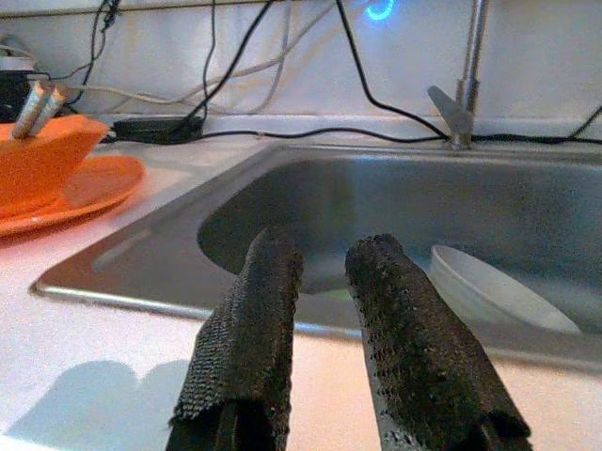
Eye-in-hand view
Prompt: is point (14, 431) behind point (518, 45) depth-wise
[A] Yes
[B] No
Response: B

Prompt: Range to point (394, 166)?
[A] 170 millimeters
[B] 503 millimeters
[C] 292 millimeters
[D] 864 millimeters
Response: B

Prompt: Point (18, 262) closer than 320 millimeters to the lens?
[A] No
[B] Yes
Response: B

Prompt: what is distance of point (382, 91) to the camera
[A] 2315 millimeters
[B] 565 millimeters
[C] 1447 millimeters
[D] 905 millimeters
Response: B

Prompt: point (309, 76) vs point (185, 393), which is further away
[A] point (185, 393)
[B] point (309, 76)
Response: B

Prompt: From point (18, 262), how far is point (394, 166)?
[A] 417 millimeters
[B] 245 millimeters
Response: A

